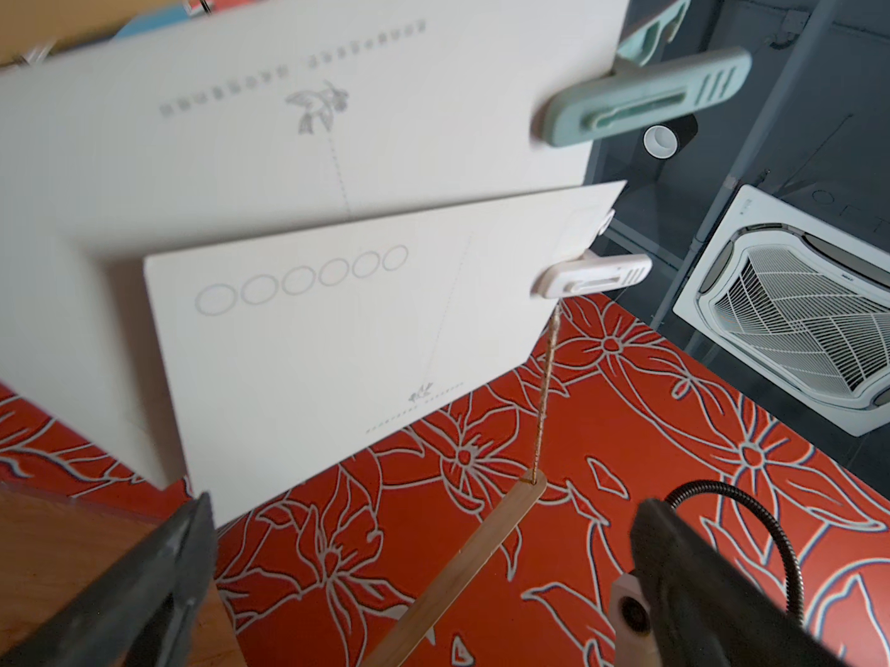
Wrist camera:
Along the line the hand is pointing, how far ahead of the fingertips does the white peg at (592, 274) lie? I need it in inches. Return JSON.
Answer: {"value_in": 3.4}
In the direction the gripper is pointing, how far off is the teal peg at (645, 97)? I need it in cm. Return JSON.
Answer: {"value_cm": 5.2}
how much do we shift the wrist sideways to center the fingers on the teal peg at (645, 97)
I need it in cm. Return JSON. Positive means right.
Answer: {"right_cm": 5.5}
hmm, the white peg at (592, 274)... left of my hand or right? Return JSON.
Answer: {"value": "right"}
